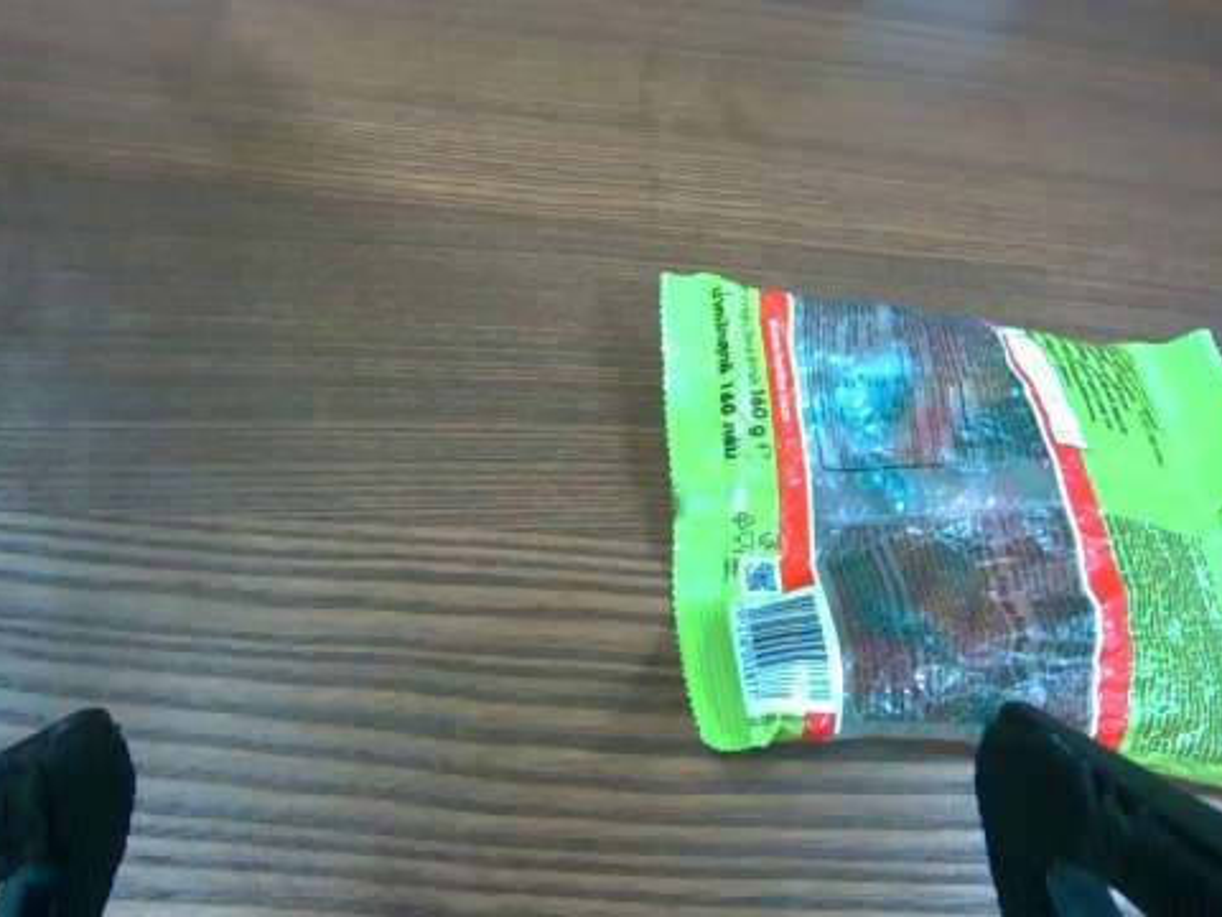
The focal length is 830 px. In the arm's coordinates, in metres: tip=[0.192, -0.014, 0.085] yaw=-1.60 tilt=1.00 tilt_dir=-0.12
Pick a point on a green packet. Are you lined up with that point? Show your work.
Green packet: pixel (994, 574)
Spot straight below the gripper: (484, 844)
Gap right in the picture ≈ 0.122 m
Gap up in the picture ≈ 0.062 m
Picture right, in the arm's axes = (cos(yaw), sin(yaw)) = (cos(-1.60), sin(-1.60)) = (-0.029, -1.000)
Picture up, in the arm's axes = (-sin(yaw), cos(yaw)) = (1.000, -0.029)
Move = gap right × picture right + gap up × picture up = 0.122 × (-0.029, -1.000) + 0.062 × (1.000, -0.029) = (0.058, -0.124) m
Goal = tip + move = (0.192, -0.014) + (0.058, -0.124) = (0.250, -0.138) m
Distance to move = √(0.058² + (-0.124)²) = 0.137 m
Lined up (within 0.02 m)? 0.137 ≥ 0.02, so no
